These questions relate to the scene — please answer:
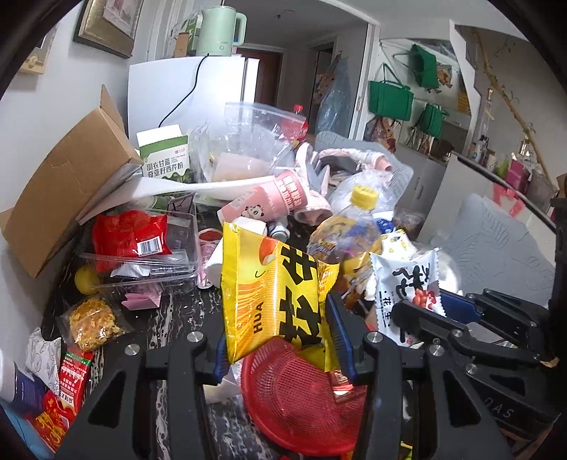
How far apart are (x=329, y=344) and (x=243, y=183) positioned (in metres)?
0.300

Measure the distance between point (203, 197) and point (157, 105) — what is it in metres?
0.462

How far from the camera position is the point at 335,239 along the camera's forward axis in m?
0.234

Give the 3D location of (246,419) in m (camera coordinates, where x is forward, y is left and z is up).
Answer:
(0.183, 0.041, -0.205)

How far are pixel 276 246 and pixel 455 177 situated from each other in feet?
5.741

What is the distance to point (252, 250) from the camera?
0.104m

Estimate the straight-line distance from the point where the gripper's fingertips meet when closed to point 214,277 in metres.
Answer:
0.219

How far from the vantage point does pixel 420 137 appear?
1.825 meters

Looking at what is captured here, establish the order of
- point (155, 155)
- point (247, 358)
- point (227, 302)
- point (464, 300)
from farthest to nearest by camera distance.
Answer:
point (155, 155)
point (247, 358)
point (464, 300)
point (227, 302)

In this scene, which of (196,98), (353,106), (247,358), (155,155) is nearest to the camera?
(247,358)

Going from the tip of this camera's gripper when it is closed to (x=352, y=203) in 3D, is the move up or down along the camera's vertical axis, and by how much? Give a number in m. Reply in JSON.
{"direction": "up", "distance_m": 0.075}

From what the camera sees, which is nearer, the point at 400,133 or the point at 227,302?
the point at 227,302

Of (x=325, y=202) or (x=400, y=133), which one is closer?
(x=325, y=202)

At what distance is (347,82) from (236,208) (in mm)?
1963

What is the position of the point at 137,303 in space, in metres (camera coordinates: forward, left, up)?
(0.254, 0.210, -0.093)

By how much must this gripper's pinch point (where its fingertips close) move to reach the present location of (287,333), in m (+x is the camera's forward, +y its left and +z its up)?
(-0.049, -0.002, -0.003)

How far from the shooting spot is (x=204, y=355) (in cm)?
7.0

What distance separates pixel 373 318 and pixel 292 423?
169 mm

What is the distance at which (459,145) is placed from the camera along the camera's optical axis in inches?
82.23

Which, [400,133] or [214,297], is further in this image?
[400,133]

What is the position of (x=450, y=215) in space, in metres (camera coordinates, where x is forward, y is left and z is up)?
(1.276, -1.267, 0.182)

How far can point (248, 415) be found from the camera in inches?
7.35

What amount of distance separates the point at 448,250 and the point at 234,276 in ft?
2.205

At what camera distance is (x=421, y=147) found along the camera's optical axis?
187.5 cm

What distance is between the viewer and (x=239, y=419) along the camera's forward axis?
0.181 m

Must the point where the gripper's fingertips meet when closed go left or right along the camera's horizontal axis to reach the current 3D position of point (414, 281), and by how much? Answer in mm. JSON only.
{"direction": "right", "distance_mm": 86}

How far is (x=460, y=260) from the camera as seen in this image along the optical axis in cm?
48.1
